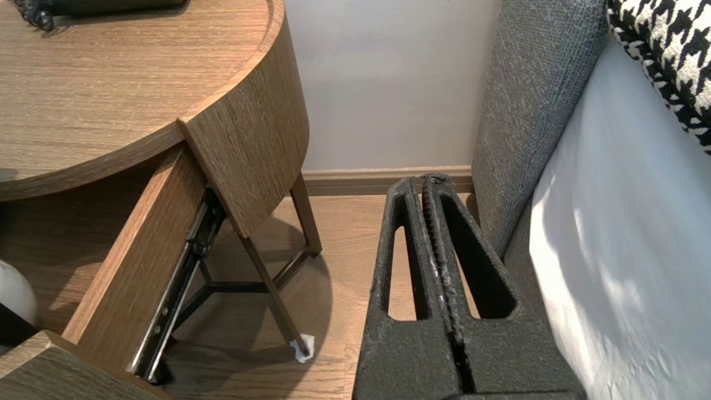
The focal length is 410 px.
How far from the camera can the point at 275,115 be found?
0.364m

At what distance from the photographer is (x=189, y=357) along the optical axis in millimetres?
913

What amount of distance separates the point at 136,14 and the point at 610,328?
555 millimetres

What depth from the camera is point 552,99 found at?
1.221 ft

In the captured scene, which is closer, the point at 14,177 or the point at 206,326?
the point at 14,177

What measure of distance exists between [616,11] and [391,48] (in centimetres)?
44.2

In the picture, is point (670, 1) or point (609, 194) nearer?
point (670, 1)

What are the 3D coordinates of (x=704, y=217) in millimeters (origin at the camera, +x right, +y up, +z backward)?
(222, -11, -258)

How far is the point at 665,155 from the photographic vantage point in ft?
0.925

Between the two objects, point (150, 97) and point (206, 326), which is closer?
point (150, 97)

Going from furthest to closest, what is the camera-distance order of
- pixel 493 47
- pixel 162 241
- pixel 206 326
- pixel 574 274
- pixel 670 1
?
pixel 206 326, pixel 493 47, pixel 574 274, pixel 162 241, pixel 670 1

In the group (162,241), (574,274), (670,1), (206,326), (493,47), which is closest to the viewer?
(670,1)

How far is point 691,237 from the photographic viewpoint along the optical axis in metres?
0.271

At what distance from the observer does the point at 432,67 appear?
2.293 ft

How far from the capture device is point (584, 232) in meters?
0.394

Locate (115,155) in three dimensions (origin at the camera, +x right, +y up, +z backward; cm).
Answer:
(-17.2, 3.2, -29.1)

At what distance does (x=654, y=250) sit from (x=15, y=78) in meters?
0.547

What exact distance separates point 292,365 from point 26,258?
62.7 centimetres

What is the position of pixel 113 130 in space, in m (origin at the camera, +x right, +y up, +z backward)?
(-0.180, 0.051, -0.300)

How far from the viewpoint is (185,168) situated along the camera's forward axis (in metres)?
0.328

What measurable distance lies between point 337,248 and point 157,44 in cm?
78.0

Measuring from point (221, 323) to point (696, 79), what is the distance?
3.162 feet

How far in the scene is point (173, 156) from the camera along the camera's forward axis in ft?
1.043
